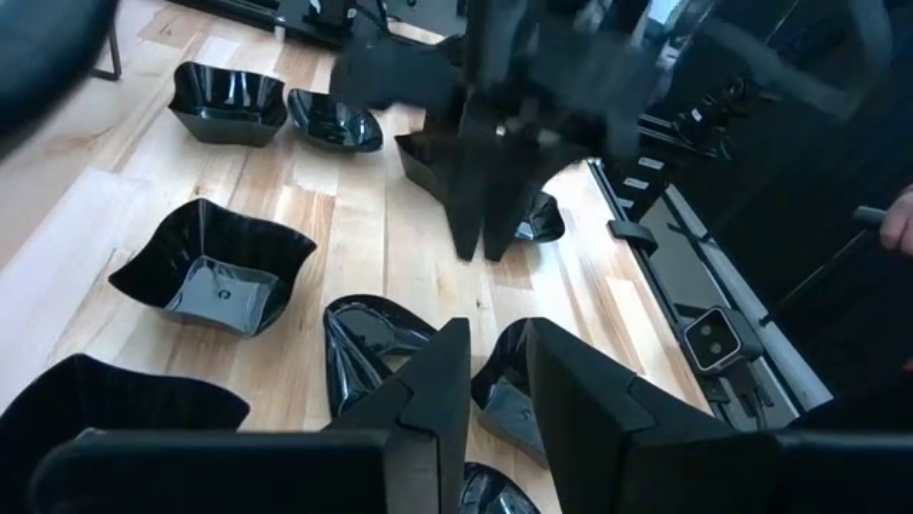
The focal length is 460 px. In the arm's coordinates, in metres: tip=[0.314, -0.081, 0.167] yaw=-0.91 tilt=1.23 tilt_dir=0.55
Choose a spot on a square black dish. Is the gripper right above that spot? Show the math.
Square black dish: pixel (214, 269)
Where the gripper would land: below the image
Gap right in the image ≈ -0.133 m
Gap up in the image ≈ 0.161 m
Image right, in the arm's axes = (cos(yaw), sin(yaw)) = (cos(-0.91), sin(-0.91)) = (0.614, -0.790)
Image up, in the arm's axes = (-sin(yaw), cos(yaw)) = (0.790, 0.614)
Move = gap right × image right + gap up × image up = -0.133 × (0.614, -0.790) + 0.161 × (0.790, 0.614) = (0.046, 0.204) m
Goal = tip + move = (0.314, -0.081) + (0.046, 0.204) = (0.360, 0.123) m
Length of the move = √(0.046² + 0.204²) = 0.209 m
Lined up (within 0.02 m)? 0.209 ≥ 0.02, so no
